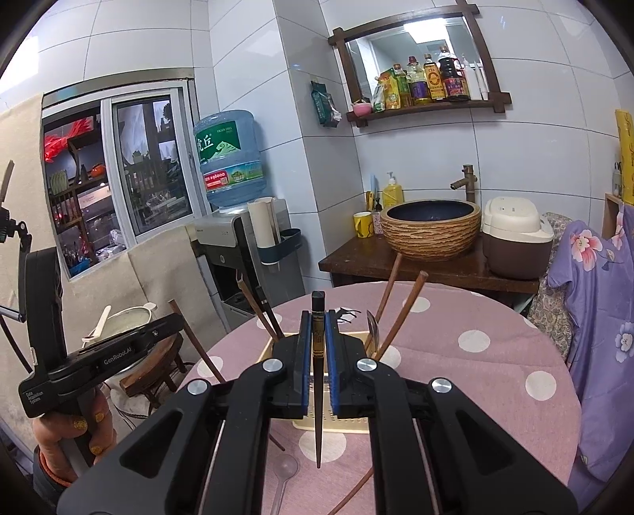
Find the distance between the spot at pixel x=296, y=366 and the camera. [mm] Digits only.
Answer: 78
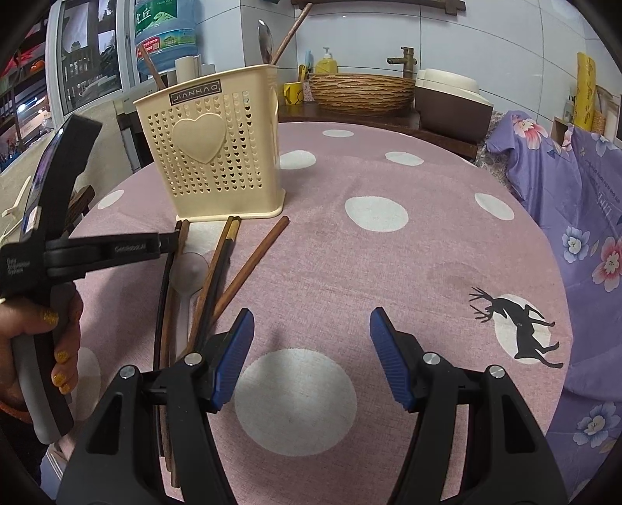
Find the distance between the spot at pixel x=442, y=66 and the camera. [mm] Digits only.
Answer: 671
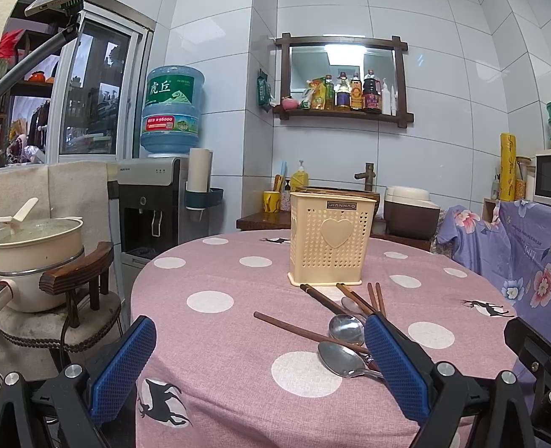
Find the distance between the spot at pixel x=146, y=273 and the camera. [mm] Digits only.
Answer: 439
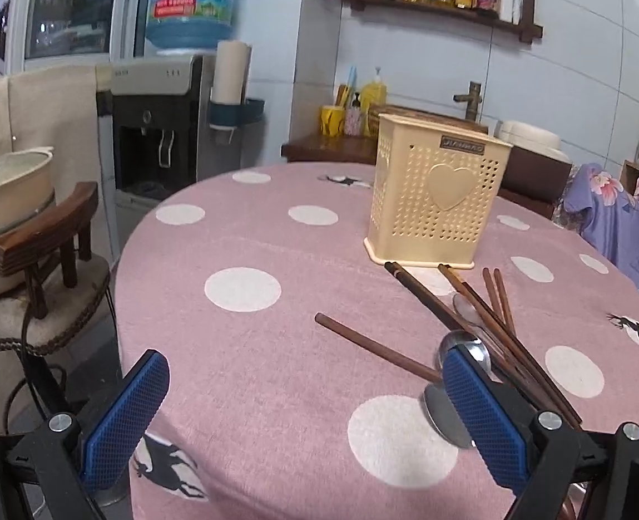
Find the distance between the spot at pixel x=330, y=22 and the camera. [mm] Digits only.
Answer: 1026
